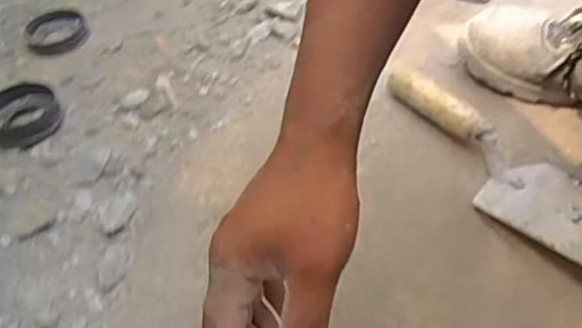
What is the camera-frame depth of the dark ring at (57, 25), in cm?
78.5
